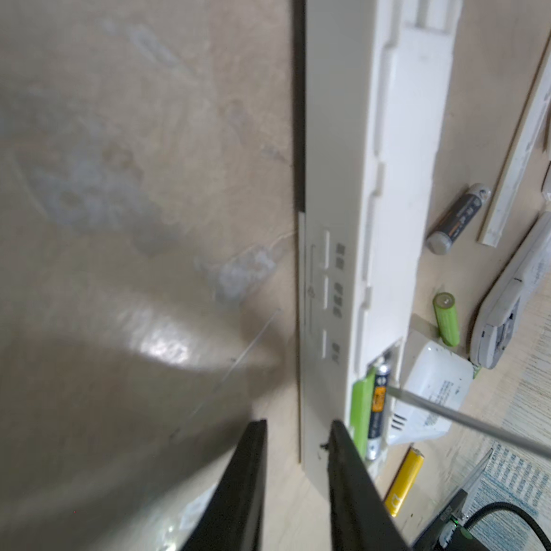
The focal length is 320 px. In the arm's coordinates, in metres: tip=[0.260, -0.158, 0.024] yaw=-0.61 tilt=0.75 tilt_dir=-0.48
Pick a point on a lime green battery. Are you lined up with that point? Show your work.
Lime green battery: at (362, 410)
Going straight down, the gripper lands at: (268, 415)
Error right in the picture ≈ 0.016 m
Error up in the picture ≈ 0.008 m
Picture right, in the arm's axes = (cos(yaw), sin(yaw)) = (cos(-0.61), sin(-0.61)) = (0.820, -0.573)
Picture up, in the arm's axes = (-sin(yaw), cos(yaw)) = (0.573, 0.820)
Move = error right * picture right + error up * picture up = 0.016 * (0.820, -0.573) + 0.008 * (0.573, 0.820) = (0.018, -0.003) m
New position = tip + move = (0.260, -0.158) + (0.018, -0.003) = (0.278, -0.161) m
Length of the move = sqrt(0.018^2 + (-0.003)^2) = 0.018 m
Lined up (within 0.02 m)? 0.018 < 0.02, so yes
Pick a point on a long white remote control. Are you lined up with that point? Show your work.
Long white remote control: at (371, 189)
Going straight down, the gripper lands at: (268, 415)
Error right in the picture ≈ 0.013 m
Error up in the picture ≈ 0.069 m
Picture right, in the arm's axes = (cos(yaw), sin(yaw)) = (cos(-0.61), sin(-0.61)) = (0.820, -0.573)
Picture up, in the arm's axes = (-sin(yaw), cos(yaw)) = (0.573, 0.820)
Move = error right * picture right + error up * picture up = 0.013 * (0.820, -0.573) + 0.069 * (0.573, 0.820) = (0.050, 0.049) m
New position = tip + move = (0.260, -0.158) + (0.050, 0.049) = (0.310, -0.109) m
Length of the move = sqrt(0.050^2 + 0.049^2) = 0.070 m
Lined up (within 0.02 m)? 0.070 >= 0.02, so no
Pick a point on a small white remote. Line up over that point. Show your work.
Small white remote: at (501, 316)
Going straight down, the gripper lands at: (268, 415)
Error right in the picture ≈ 0.188 m
Error up in the picture ≈ -0.036 m (measured in the arm's xy plane; from this camera angle, the point appears above the landing spot)
Picture right, in the arm's axes = (cos(yaw), sin(yaw)) = (cos(-0.61), sin(-0.61)) = (0.820, -0.573)
Picture up, in the arm's axes = (-sin(yaw), cos(yaw)) = (0.573, 0.820)
Move = error right * picture right + error up * picture up = 0.188 * (0.820, -0.573) + (-0.036) * (0.573, 0.820) = (0.134, -0.137) m
New position = tip + move = (0.260, -0.158) + (0.134, -0.137) = (0.394, -0.295) m
Length of the move = sqrt(0.134^2 + (-0.137)^2) = 0.192 m
Lined up already (within 0.02 m)? 0.192 >= 0.02, so no
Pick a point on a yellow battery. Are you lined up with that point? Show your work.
Yellow battery: at (404, 483)
Going straight down, the gripper lands at: (268, 415)
Error right in the picture ≈ 0.111 m
Error up in the picture ≈ -0.135 m
Picture right, in the arm's axes = (cos(yaw), sin(yaw)) = (cos(-0.61), sin(-0.61)) = (0.820, -0.573)
Picture up, in the arm's axes = (-sin(yaw), cos(yaw)) = (0.573, 0.820)
Move = error right * picture right + error up * picture up = 0.111 * (0.820, -0.573) + (-0.135) * (0.573, 0.820) = (0.014, -0.174) m
New position = tip + move = (0.260, -0.158) + (0.014, -0.174) = (0.274, -0.332) m
Length of the move = sqrt(0.014^2 + (-0.174)^2) = 0.175 m
Lined up (within 0.02 m)? 0.175 >= 0.02, so no
